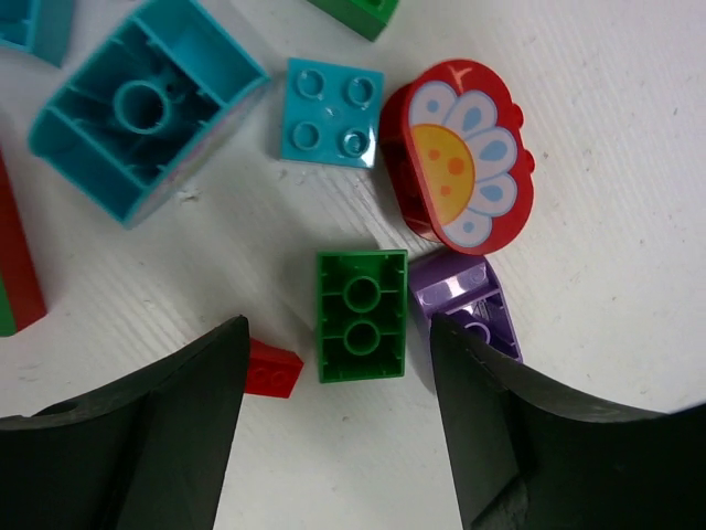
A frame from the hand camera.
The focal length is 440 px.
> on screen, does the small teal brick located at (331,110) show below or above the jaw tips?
above
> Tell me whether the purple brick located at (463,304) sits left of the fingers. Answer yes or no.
no
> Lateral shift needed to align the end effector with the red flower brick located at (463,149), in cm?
4.0 centimetres right
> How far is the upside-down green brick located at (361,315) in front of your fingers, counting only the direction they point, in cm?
0.6 centimetres
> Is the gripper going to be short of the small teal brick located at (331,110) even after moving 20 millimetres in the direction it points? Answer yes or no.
yes
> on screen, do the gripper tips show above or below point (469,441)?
above
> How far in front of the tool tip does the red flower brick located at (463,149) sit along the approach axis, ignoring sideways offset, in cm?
3.7 centimetres
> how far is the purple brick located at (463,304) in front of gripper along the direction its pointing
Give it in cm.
1.2 centimetres
